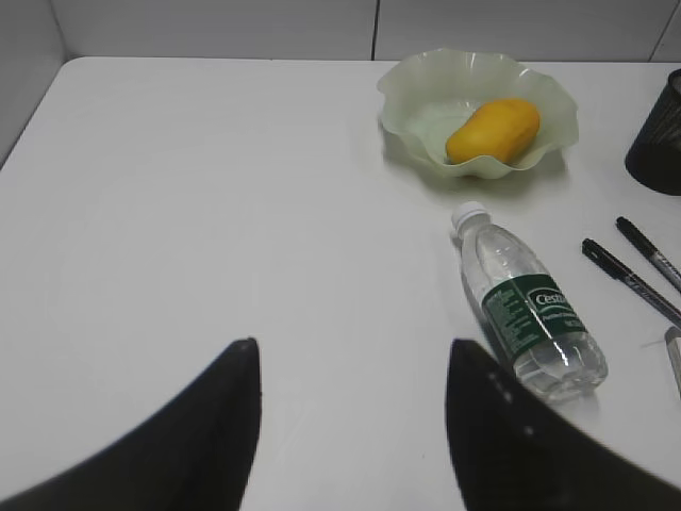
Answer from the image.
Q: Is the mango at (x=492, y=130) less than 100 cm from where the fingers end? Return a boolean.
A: True
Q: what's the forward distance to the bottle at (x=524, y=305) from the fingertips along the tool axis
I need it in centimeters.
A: 23.4 cm
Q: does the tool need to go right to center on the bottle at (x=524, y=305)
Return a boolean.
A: True
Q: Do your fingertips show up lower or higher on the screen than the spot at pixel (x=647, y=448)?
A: Higher
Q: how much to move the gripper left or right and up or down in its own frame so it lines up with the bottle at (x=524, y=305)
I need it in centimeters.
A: Right: 12.7 cm, down: 10.4 cm
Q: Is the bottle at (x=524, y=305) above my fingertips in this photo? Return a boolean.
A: True
